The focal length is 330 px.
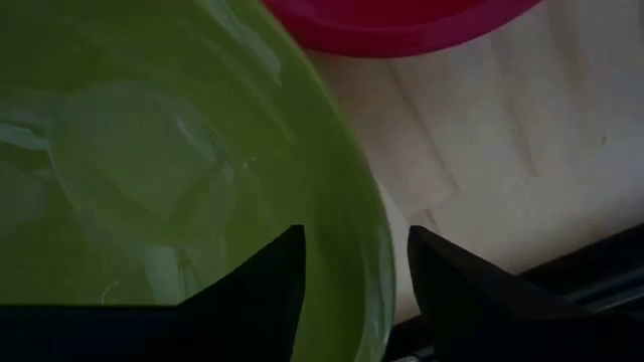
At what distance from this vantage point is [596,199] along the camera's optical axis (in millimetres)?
141

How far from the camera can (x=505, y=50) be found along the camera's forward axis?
0.11 meters

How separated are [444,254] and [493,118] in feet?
0.23

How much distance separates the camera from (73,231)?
0.455 feet

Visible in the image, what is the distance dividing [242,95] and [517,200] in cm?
12.2

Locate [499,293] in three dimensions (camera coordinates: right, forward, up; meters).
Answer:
(0.034, 0.063, -0.021)

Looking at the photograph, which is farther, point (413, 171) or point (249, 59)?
point (413, 171)

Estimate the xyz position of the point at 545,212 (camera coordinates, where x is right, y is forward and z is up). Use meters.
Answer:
(0.099, 0.144, -0.013)

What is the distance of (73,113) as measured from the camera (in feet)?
0.39

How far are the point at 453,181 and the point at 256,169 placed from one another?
0.08m

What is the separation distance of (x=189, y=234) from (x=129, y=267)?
34 mm

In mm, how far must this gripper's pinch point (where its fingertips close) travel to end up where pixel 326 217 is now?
13

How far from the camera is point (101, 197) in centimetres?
13.4

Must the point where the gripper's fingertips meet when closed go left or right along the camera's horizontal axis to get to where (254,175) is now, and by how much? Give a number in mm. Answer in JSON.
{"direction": "left", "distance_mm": 37}

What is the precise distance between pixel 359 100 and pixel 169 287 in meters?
0.12

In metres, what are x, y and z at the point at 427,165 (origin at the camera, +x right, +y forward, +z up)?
(0.043, 0.134, 0.007)

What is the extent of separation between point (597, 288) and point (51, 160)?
241mm

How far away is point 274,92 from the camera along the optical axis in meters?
0.10

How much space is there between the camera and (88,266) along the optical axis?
5.74 inches

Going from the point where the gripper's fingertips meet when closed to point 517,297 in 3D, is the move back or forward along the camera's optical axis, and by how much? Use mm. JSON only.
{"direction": "back", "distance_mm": 48}

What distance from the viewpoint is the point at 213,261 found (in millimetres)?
145

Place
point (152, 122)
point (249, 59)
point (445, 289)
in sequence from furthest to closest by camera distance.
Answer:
point (152, 122), point (249, 59), point (445, 289)

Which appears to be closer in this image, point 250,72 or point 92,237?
point 250,72

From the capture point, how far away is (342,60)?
11.6 centimetres

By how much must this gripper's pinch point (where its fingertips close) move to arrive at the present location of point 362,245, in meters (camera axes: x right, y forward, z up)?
(0.002, -0.001, -0.002)

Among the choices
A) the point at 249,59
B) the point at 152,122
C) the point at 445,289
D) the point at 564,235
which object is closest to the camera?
the point at 445,289

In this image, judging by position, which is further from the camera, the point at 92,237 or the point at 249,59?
the point at 92,237
